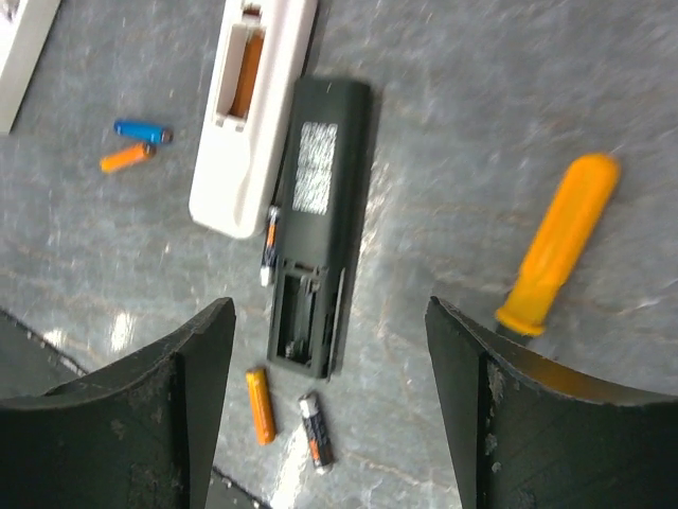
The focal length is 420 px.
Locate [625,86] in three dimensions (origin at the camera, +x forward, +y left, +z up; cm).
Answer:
(15.5, -11.0, 6.4)

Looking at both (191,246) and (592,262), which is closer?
(592,262)

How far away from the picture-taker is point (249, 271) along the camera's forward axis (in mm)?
241

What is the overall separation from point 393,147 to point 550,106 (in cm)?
6.8

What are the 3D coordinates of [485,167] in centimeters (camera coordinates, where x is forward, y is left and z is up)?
(18.0, -6.5, 3.8)

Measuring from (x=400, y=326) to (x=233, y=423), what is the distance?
13.1 centimetres

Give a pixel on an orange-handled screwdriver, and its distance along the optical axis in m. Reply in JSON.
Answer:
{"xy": [555, 246], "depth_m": 0.157}

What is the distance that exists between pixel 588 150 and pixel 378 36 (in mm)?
106

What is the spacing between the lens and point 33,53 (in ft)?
0.97

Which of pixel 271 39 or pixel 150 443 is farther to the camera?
pixel 271 39

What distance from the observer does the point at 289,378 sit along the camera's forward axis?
9.29 inches

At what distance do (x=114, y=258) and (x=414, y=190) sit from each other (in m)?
0.22

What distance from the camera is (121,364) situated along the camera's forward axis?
91 mm

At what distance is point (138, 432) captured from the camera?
0.256 feet

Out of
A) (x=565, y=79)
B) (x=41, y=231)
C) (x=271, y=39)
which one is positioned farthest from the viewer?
(x=41, y=231)

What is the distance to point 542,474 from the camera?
2.59 inches

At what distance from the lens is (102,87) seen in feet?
0.92

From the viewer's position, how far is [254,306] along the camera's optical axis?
0.792ft
